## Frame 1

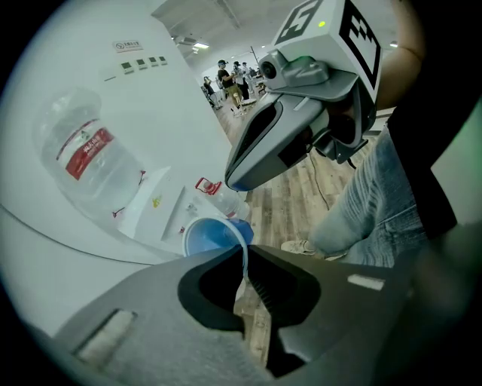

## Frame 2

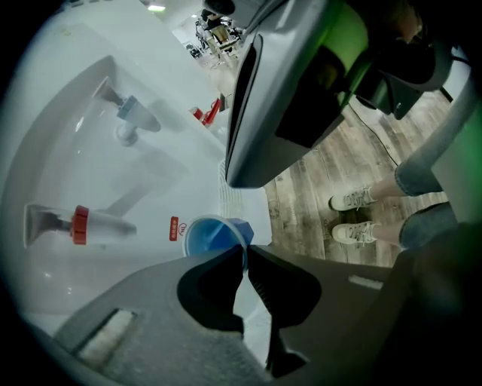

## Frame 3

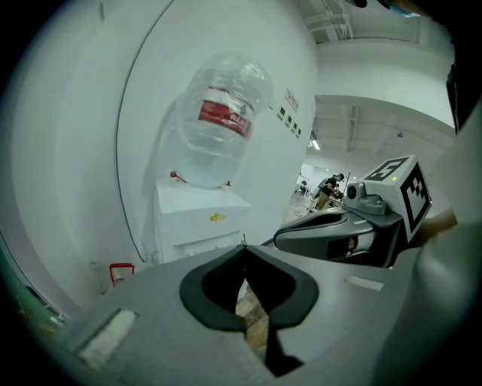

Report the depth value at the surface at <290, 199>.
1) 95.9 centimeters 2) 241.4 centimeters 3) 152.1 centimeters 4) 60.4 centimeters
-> 3)
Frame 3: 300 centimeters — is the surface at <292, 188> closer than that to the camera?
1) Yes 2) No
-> 1)
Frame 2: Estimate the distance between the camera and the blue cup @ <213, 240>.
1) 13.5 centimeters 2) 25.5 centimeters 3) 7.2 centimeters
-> 1)
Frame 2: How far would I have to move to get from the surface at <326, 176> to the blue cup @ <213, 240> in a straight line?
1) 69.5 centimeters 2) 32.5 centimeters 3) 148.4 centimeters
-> 1)
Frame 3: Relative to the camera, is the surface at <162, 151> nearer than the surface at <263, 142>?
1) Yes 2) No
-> 1)
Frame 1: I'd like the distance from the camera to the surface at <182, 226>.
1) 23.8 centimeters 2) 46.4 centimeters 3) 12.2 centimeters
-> 2)
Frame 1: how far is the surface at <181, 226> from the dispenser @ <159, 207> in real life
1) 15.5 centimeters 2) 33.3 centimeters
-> 1)
